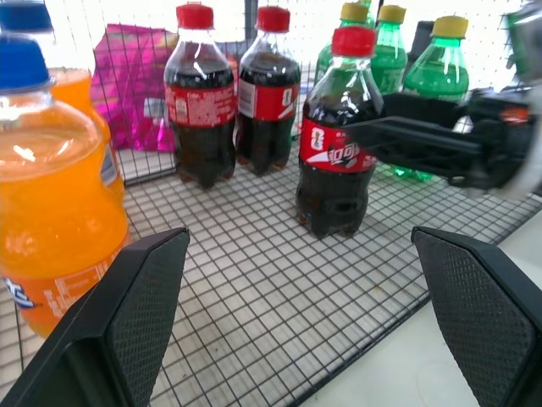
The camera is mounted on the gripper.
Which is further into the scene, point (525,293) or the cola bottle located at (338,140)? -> The cola bottle located at (338,140)
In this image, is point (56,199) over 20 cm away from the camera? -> Nope
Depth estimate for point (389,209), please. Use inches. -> 12.8 in
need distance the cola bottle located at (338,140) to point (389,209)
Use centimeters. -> 12.4 cm
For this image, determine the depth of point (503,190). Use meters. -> 0.185 m
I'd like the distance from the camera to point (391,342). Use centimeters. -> 20.7 cm
